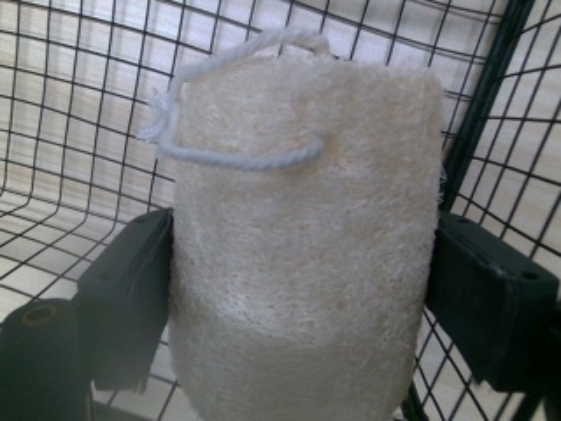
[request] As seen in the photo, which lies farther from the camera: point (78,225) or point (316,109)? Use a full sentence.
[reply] For point (78,225) versus point (316,109), the deeper object is point (78,225).
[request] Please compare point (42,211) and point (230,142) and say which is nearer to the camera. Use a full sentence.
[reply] Of the two, point (42,211) and point (230,142), the one nearest the camera is point (230,142).
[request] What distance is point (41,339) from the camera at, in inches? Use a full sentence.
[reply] From the look of it, point (41,339) is 2in from the camera.
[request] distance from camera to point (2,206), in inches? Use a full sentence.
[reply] The range from the camera to point (2,206) is 7in.
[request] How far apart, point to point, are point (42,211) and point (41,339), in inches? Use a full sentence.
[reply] Between point (42,211) and point (41,339), the distance is 5in.
